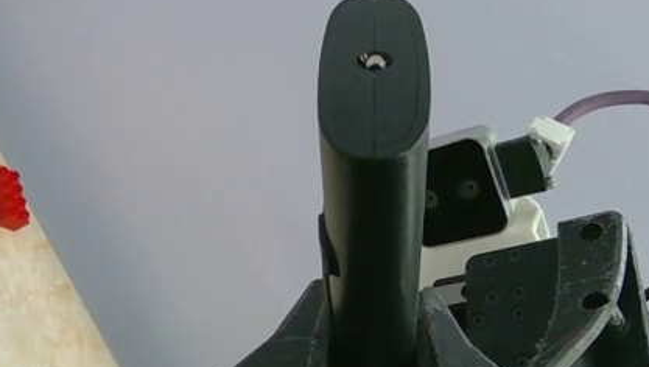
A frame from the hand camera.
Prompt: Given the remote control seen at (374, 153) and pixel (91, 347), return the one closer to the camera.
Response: remote control seen at (374, 153)

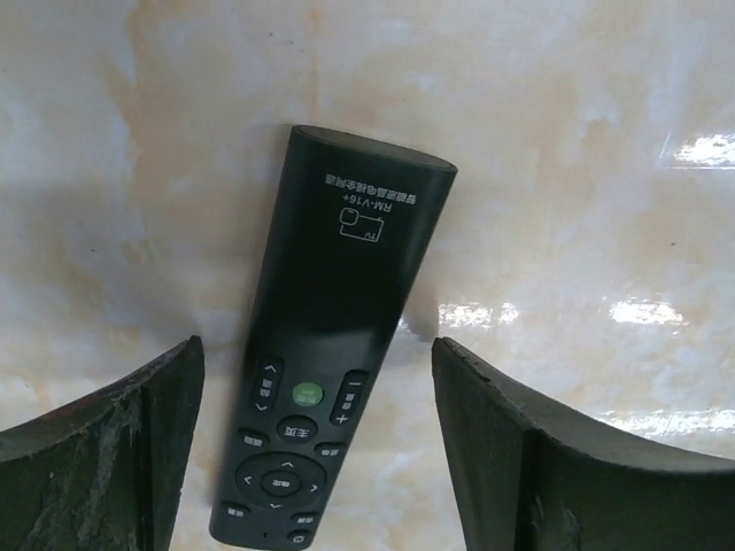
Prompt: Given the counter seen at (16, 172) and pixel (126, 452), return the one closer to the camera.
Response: pixel (126, 452)

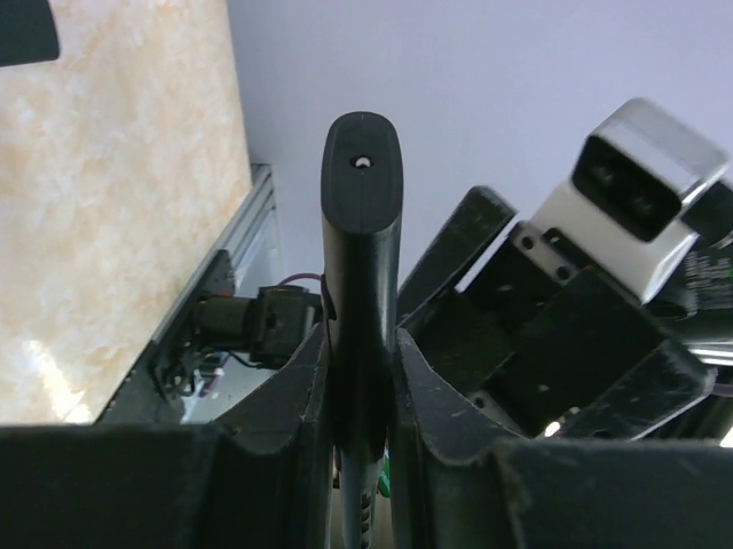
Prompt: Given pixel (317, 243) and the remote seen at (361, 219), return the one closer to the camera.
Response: remote seen at (361, 219)

